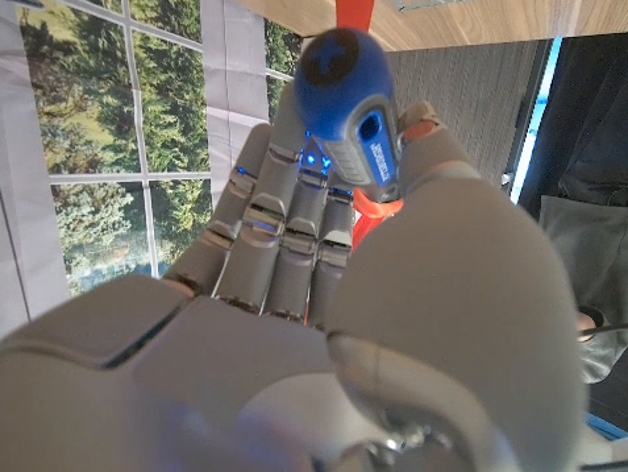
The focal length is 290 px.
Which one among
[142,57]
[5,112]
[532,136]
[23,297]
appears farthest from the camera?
[532,136]

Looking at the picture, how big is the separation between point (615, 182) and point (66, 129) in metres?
1.315

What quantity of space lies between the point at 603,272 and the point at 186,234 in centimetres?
122.6

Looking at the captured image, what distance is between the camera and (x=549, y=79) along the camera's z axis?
1393 mm

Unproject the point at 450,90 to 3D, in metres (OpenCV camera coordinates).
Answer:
(0.800, -0.779, 1.689)

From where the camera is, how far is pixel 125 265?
0.485 metres

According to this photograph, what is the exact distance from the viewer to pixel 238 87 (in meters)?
0.595

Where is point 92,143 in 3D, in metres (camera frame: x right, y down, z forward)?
(-0.305, -0.118, 0.424)

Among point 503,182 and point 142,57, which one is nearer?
point 142,57

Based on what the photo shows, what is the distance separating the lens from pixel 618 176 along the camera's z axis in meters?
0.842

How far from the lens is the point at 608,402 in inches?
56.54

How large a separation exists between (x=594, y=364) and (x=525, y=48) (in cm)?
137.2

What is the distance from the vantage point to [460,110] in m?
1.675

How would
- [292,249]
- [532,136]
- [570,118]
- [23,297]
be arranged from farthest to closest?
[532,136] → [570,118] → [23,297] → [292,249]

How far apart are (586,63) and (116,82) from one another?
5.798 feet

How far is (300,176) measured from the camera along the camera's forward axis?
0.412 feet

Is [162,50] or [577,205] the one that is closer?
[162,50]

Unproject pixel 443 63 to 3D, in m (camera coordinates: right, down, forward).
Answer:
(0.751, -0.917, 1.690)

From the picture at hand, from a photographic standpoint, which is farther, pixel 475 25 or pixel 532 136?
pixel 532 136

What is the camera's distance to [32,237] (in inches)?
15.48

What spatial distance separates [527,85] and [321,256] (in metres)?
1.864

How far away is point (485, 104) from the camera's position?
1592 millimetres

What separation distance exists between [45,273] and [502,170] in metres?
1.886
